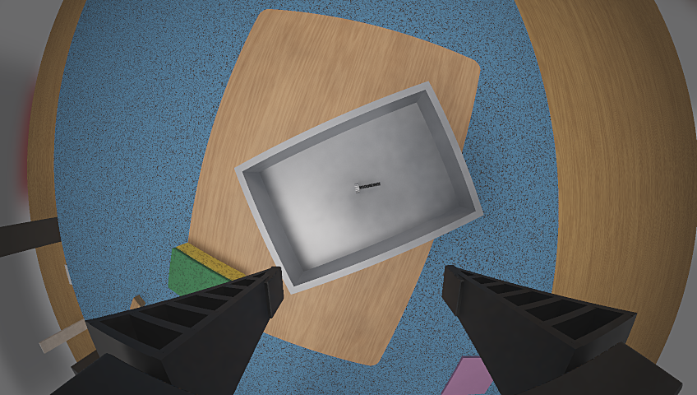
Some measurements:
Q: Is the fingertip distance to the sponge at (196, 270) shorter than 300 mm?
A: Yep.
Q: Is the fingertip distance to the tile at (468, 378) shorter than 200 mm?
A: Nope.
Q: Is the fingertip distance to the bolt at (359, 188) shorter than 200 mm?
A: Yep.
